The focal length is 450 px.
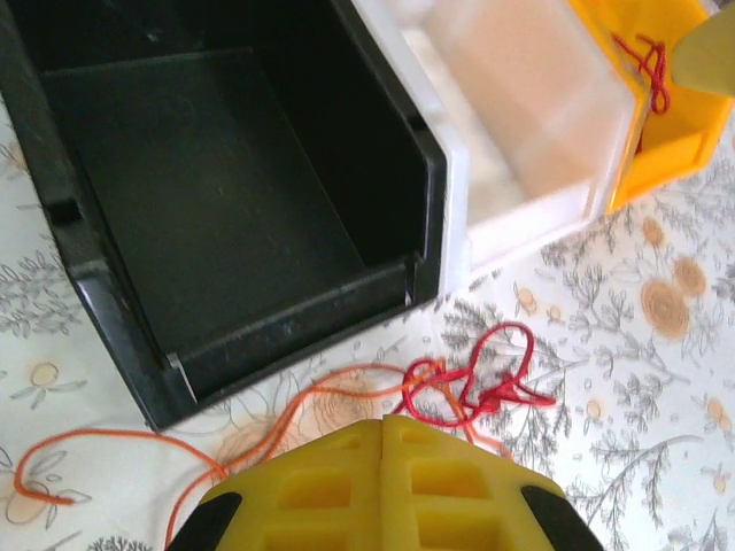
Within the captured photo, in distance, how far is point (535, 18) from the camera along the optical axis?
0.234 metres

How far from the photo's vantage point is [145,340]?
0.126m

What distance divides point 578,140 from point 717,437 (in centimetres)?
19.3

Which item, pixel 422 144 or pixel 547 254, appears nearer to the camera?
pixel 422 144

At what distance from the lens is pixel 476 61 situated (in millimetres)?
272

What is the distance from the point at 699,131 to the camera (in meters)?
0.287

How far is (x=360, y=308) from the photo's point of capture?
17.4 centimetres

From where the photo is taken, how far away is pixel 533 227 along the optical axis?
21.7 cm

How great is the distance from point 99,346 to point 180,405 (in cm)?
5.6

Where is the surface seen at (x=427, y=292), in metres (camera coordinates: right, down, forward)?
(0.024, 0.007, 0.188)

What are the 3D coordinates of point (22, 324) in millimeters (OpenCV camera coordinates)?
(-131, 18, 166)

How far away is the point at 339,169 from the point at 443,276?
6.9cm

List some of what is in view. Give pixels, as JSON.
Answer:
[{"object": "thin red cable", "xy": [656, 71]}]

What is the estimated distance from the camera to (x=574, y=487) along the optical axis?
219 millimetres

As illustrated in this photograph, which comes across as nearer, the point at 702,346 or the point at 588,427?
the point at 588,427

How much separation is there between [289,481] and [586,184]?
0.217 m

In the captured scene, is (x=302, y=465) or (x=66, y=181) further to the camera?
(x=66, y=181)

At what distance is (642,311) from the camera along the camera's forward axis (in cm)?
27.6
